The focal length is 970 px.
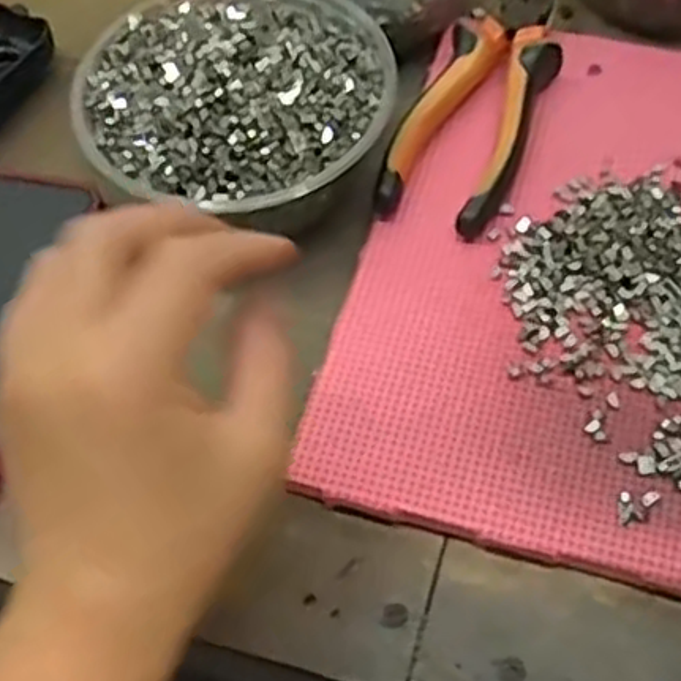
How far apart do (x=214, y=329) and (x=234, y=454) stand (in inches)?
1.54

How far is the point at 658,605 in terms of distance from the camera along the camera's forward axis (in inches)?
13.63

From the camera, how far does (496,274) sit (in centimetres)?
40.8

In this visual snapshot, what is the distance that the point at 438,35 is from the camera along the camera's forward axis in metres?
0.486

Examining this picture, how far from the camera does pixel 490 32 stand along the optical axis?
0.455m

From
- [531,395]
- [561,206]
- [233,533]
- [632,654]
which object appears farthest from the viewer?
[561,206]

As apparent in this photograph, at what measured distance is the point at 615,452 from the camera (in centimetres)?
36.0

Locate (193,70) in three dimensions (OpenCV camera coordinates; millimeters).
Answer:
(-60, -111, 402)

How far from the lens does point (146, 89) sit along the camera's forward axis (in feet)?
1.323

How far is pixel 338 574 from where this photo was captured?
1.185ft

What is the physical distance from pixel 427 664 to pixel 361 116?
21.8 cm

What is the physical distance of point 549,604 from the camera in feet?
1.149

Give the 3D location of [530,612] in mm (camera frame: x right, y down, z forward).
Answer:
(69, 99, 348)

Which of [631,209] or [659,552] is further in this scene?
[631,209]

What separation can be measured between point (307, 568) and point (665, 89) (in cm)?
27.9

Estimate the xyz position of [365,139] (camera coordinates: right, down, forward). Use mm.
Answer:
(11, -83, 399)

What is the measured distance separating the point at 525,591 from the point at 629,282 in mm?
134

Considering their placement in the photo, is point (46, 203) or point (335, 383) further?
point (46, 203)

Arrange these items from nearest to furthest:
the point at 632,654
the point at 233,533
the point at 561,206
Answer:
the point at 233,533
the point at 632,654
the point at 561,206

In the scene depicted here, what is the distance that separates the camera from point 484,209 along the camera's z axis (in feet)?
1.355

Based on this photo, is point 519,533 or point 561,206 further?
point 561,206

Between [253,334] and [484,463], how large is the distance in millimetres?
118

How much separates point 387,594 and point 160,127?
20.7cm
